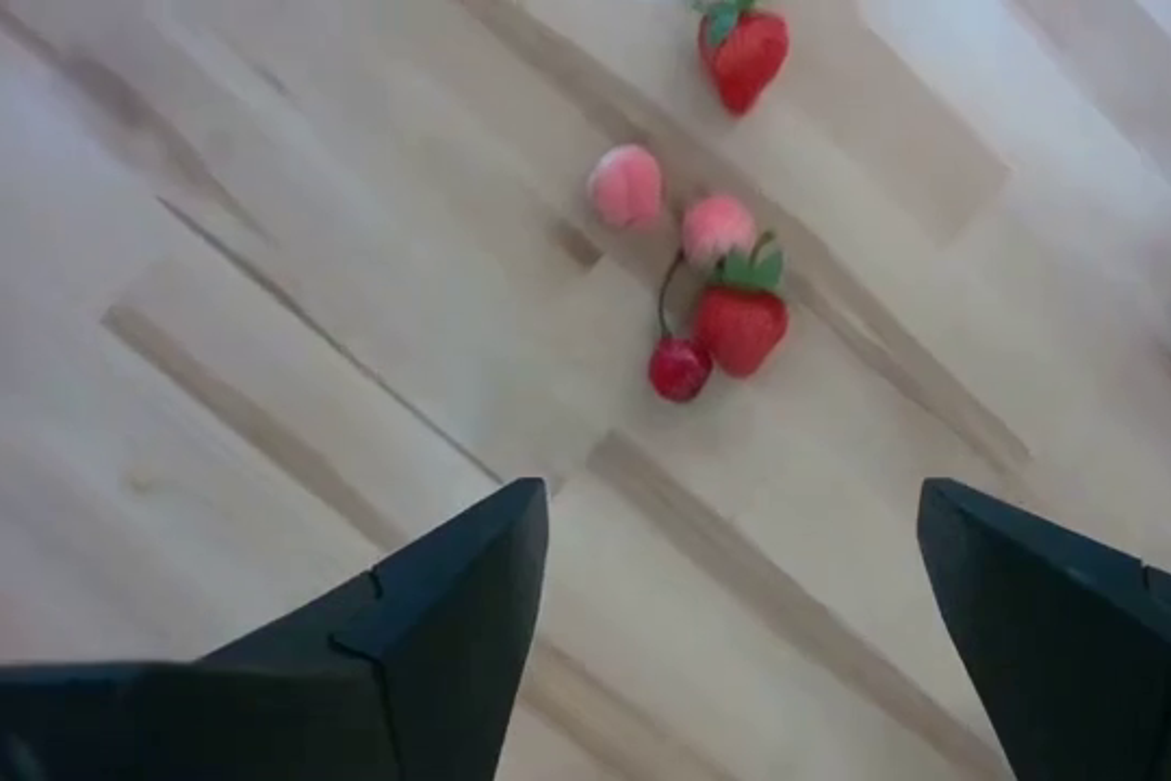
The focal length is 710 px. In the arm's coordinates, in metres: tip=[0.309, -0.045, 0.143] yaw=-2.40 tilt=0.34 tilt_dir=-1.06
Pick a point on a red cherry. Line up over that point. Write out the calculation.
Red cherry: pixel (681, 365)
Where the gripper would land: (685, 428)
Gap right in the picture: about -0.002 m
Gap up in the picture: about 0.024 m
Picture right, in the arm's axes = (cos(yaw), sin(yaw)) = (cos(-2.40), sin(-2.40)) = (-0.737, -0.675)
Picture up, in the arm's axes = (-sin(yaw), cos(yaw)) = (0.675, -0.737)
Move = gap right * picture right + gap up * picture up = -0.002 * (-0.737, -0.675) + 0.024 * (0.675, -0.737) = (0.018, -0.016) m
Target = tip + move = (0.309, -0.045) + (0.018, -0.016) = (0.327, -0.061) m
Distance to move = sqrt(0.018^2 + (-0.016)^2) = 0.024 m
Lined up before the move (within 0.02 m)? 0.024 >= 0.02, so no
